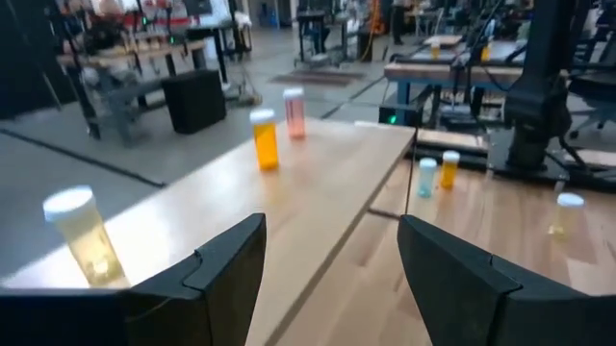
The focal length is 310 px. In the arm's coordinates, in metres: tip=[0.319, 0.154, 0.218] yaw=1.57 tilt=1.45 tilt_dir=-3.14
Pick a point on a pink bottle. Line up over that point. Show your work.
Pink bottle: pixel (294, 94)
Going straight down, the gripper lands: below the image
Error right in the image ≈ -0.032 m
Error up in the image ≈ 0.313 m
Image right, in the arm's axes = (cos(yaw), sin(yaw)) = (cos(1.57), sin(1.57)) = (0.001, 1.000)
Image up, in the arm's axes = (-sin(yaw), cos(yaw)) = (-1.000, 0.001)
Move = error right · image right + error up · image up = -0.032 · (0.001, 1.000) + 0.313 · (-1.000, 0.001) = (-0.313, -0.032) m
Goal = tip + move = (0.319, 0.154) + (-0.313, -0.032) = (0.006, 0.122) m
Distance to move = √((-0.313)² + (-0.032)²) = 0.315 m
Already lined up (within 0.02 m)? 0.315 ≥ 0.02, so no
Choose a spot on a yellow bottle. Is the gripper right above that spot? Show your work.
Yellow bottle: pixel (262, 116)
Going straight down, the gripper lands: below the image
Error right in the image ≈ -0.061 m
Error up in the image ≈ 0.224 m
Image right, in the arm's axes = (cos(yaw), sin(yaw)) = (cos(1.57), sin(1.57)) = (0.001, 1.000)
Image up, in the arm's axes = (-sin(yaw), cos(yaw)) = (-1.000, 0.001)
Move = error right · image right + error up · image up = -0.061 · (0.001, 1.000) + 0.224 · (-1.000, 0.001) = (-0.224, -0.061) m
Goal = tip + move = (0.319, 0.154) + (-0.224, -0.061) = (0.095, 0.093) m
Distance to move = √((-0.224)² + (-0.061)²) = 0.232 m
Lined up (within 0.02 m)? 0.232 ≥ 0.02, so no
